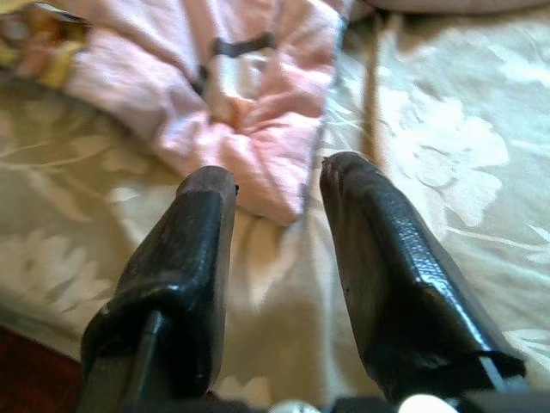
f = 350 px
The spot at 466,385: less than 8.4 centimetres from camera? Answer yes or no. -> yes
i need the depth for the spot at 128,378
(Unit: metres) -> 0.059 metres
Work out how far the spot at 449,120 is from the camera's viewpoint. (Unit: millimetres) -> 219 millimetres
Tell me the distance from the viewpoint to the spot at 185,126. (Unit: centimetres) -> 18.8 centimetres
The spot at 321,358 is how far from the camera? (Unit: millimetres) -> 165 millimetres
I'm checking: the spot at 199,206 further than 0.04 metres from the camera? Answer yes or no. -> yes
